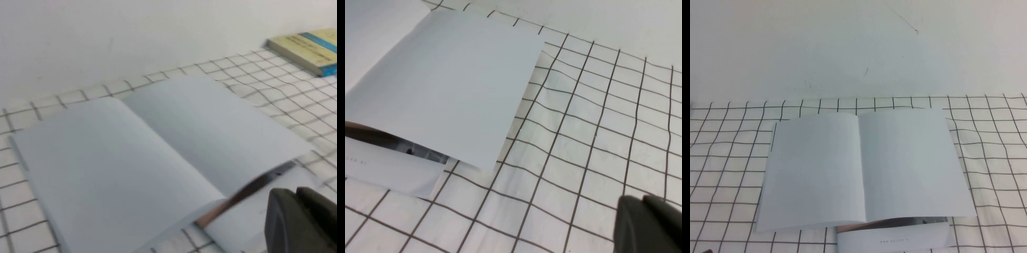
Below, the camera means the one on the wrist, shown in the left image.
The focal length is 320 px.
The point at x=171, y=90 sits 25.9 inches from the camera.
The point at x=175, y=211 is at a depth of 16.9 inches.
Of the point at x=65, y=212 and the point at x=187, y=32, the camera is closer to the point at x=65, y=212.
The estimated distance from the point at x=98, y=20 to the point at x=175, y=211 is 14.8 inches.
